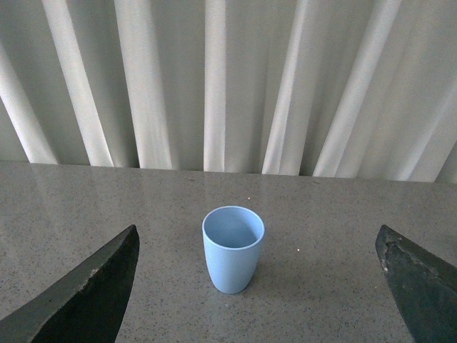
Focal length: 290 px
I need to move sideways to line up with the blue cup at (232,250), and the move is 4 mm left.
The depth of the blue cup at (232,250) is 328 mm.
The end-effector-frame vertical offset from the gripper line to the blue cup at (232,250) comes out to 169 mm down.
